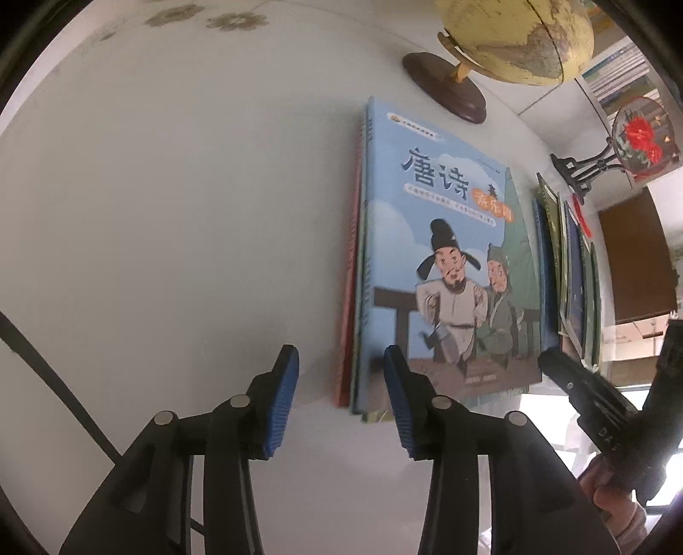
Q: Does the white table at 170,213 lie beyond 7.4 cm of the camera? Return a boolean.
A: true
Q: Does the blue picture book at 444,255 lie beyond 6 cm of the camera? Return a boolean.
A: true
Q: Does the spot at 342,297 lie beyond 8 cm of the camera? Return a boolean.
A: true
